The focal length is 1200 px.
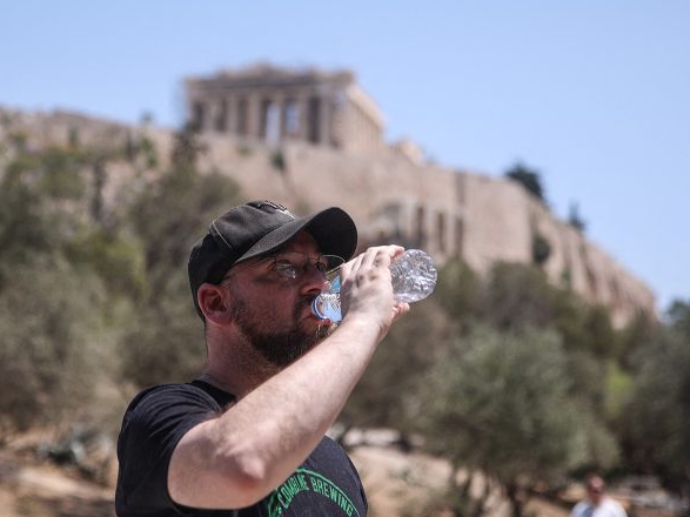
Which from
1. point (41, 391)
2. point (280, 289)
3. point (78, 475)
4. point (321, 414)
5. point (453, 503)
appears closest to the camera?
point (321, 414)

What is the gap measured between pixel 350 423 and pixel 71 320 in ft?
40.2

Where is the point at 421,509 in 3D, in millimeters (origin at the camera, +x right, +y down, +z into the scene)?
(1800, 5940, 28431)

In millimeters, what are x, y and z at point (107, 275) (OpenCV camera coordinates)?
(-8107, 583, 40407)

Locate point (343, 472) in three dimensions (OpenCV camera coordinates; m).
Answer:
(0.00, 0.44, 2.45)

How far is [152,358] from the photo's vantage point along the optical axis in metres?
27.6

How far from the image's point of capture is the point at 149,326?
2822 centimetres

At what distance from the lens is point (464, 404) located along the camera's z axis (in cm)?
2498

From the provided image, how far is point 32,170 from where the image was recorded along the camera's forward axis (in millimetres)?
48164

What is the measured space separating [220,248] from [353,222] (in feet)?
0.87

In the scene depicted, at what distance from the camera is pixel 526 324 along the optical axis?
29711mm

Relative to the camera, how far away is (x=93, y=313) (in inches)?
911

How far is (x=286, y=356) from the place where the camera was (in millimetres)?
2317

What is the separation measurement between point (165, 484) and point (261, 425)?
0.26 metres

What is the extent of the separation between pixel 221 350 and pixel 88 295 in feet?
83.8

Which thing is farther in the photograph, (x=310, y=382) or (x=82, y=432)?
(x=82, y=432)

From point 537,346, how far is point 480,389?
2.12m

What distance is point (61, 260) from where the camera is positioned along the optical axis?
32.7 m

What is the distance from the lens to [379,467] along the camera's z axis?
3909 cm

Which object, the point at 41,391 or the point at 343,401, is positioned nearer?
the point at 343,401

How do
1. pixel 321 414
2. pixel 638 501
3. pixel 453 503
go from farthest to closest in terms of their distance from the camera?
pixel 638 501 > pixel 453 503 > pixel 321 414

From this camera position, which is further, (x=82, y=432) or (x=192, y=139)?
(x=192, y=139)

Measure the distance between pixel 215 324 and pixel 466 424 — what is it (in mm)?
23310
